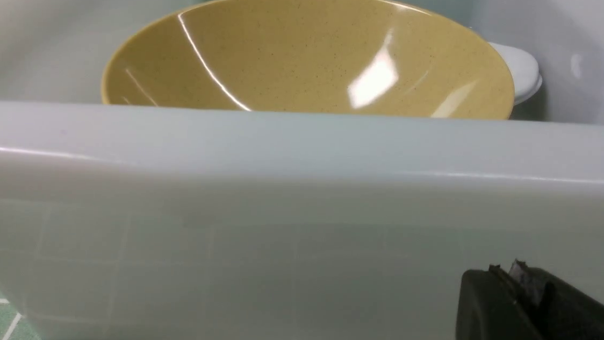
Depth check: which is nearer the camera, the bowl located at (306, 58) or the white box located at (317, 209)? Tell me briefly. Looks like the white box.
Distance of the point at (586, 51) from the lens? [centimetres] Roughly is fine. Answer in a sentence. It's about 36 cm away.
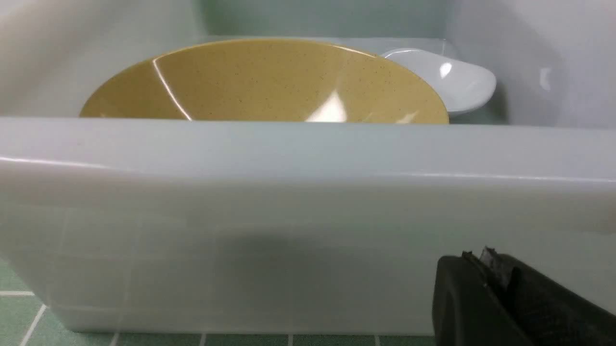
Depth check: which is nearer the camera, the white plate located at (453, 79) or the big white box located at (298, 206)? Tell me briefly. Looks like the big white box.
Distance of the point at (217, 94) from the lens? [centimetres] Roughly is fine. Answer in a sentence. It's about 33 cm away.
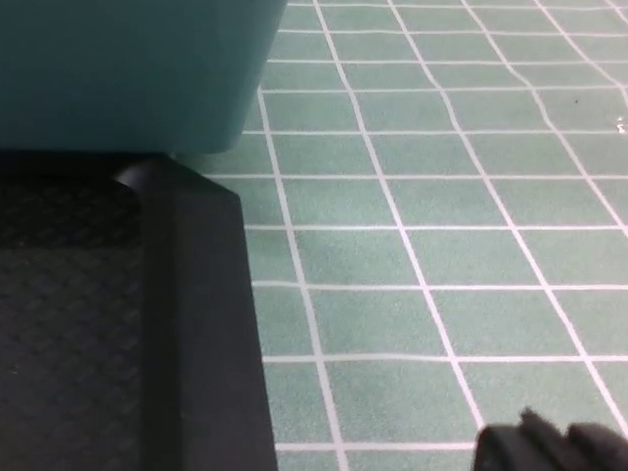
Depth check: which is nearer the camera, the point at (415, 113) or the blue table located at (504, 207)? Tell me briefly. Looks like the blue table located at (504, 207).
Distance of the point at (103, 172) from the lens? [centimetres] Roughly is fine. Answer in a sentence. It's about 40 cm away.
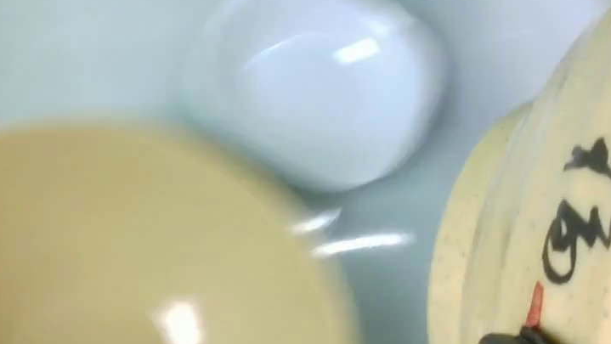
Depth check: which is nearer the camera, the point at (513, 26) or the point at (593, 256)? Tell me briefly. Looks like the point at (593, 256).
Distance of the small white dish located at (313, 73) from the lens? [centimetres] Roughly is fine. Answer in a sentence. It's about 46 cm away.
